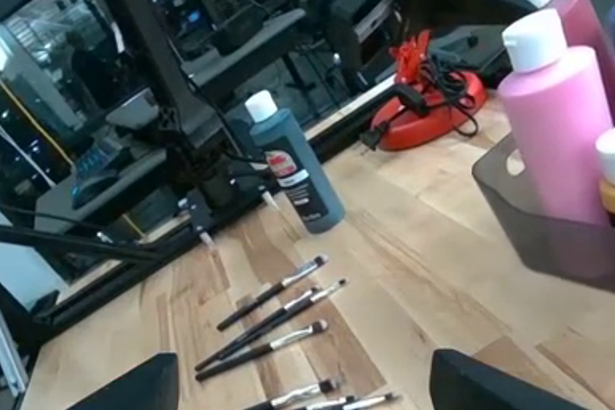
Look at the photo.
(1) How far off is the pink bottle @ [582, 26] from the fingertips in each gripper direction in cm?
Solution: right 16.9, then up 8.9, then forward 22.8
